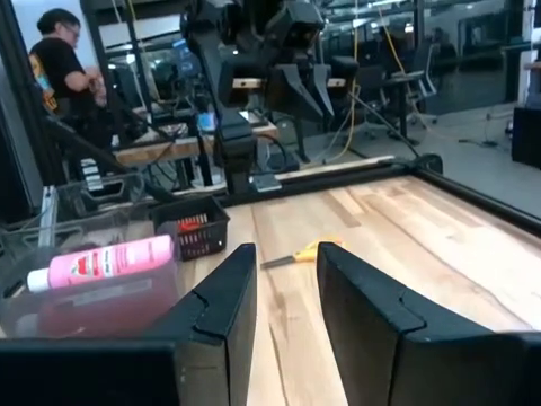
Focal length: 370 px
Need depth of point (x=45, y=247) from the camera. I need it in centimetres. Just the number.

47.4

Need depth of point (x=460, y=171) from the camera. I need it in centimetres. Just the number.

341.2

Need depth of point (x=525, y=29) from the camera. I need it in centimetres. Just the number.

408.2

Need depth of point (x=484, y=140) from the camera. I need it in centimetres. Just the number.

405.9

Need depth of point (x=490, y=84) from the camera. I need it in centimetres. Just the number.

460.0

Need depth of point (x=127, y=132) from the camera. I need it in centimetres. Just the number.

196.1

